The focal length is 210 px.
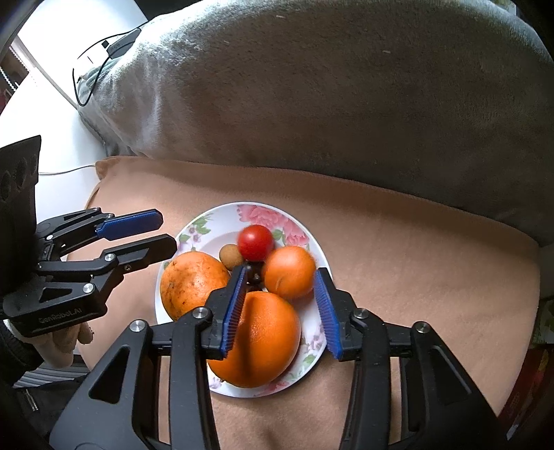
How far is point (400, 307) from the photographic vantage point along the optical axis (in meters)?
0.144

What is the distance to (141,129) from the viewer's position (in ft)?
0.737

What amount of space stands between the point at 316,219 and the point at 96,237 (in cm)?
19.7

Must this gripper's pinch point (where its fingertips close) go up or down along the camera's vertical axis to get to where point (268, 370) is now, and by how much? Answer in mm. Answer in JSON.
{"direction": "down", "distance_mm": 56}

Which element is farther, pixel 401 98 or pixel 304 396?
pixel 304 396

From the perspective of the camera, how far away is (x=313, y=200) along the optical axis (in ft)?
0.654

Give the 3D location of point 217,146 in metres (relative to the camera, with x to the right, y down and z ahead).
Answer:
(-0.060, -0.072, 0.197)

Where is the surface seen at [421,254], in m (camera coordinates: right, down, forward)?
(0.123, 0.030, 0.151)

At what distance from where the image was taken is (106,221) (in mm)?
128

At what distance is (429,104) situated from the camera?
84 millimetres

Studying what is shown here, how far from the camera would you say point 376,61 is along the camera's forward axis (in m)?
0.078

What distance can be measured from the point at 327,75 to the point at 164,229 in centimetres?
25.9

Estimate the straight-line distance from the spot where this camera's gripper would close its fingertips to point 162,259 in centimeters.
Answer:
8.2

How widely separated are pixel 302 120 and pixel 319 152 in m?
0.036

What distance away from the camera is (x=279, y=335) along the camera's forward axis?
0.376 feet

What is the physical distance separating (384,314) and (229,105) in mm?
207

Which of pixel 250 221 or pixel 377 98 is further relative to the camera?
pixel 250 221

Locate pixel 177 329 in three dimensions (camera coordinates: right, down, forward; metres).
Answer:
(-0.037, 0.040, 0.064)

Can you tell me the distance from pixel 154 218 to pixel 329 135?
0.504 feet

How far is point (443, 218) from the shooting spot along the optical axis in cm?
15.1

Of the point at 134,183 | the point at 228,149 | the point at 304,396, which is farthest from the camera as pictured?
the point at 134,183

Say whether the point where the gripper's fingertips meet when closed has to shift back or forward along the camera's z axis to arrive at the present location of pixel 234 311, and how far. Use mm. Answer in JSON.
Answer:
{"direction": "back", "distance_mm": 45}

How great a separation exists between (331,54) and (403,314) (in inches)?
7.46

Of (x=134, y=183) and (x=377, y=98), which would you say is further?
(x=134, y=183)

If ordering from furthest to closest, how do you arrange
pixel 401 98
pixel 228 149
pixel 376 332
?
pixel 228 149 > pixel 401 98 > pixel 376 332

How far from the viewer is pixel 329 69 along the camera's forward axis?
9.4 centimetres

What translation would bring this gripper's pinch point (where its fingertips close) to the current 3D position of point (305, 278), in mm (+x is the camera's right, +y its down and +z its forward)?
(16, 2, 3)
